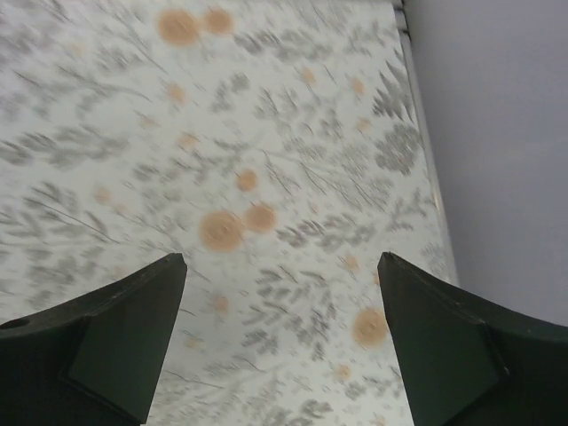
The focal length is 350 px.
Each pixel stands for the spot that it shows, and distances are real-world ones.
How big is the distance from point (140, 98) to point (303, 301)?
247 mm

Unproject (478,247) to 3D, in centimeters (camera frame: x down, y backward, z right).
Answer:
(3.5, -39.6, 22.2)

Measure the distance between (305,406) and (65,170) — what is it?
0.307 m

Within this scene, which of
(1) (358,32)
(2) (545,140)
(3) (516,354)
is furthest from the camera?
(1) (358,32)

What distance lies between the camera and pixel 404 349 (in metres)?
0.119

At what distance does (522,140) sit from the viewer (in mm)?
332

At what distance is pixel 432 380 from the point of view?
96 mm

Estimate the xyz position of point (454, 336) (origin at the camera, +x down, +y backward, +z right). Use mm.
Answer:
(29, -83, 41)

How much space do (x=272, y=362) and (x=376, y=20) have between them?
393 mm

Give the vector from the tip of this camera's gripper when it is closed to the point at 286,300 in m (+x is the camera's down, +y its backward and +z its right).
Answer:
(0.062, -0.190, 0.003)

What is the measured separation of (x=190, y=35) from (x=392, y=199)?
268 mm

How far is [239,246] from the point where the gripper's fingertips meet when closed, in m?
0.187

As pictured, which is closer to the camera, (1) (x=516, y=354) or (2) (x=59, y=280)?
(1) (x=516, y=354)

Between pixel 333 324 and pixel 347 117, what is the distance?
219 mm

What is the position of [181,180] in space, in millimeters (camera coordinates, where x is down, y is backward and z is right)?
(-34, -323, -95)

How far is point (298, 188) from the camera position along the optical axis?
0.354 m

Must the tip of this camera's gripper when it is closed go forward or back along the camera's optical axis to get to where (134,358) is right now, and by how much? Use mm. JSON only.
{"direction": "back", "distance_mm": 49}

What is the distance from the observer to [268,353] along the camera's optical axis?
0.329m

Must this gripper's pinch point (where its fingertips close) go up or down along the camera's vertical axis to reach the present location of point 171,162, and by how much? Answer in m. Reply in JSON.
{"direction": "up", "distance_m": 0.069}

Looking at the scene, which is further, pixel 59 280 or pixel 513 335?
pixel 59 280

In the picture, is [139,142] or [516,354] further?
[139,142]

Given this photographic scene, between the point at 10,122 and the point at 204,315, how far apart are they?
0.763 ft

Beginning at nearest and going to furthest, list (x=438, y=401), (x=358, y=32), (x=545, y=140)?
(x=438, y=401) < (x=545, y=140) < (x=358, y=32)

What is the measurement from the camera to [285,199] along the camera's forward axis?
1.146ft

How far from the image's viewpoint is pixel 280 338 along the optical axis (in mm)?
333

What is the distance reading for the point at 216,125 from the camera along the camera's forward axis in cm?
33.8

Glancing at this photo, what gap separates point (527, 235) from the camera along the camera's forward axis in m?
0.341
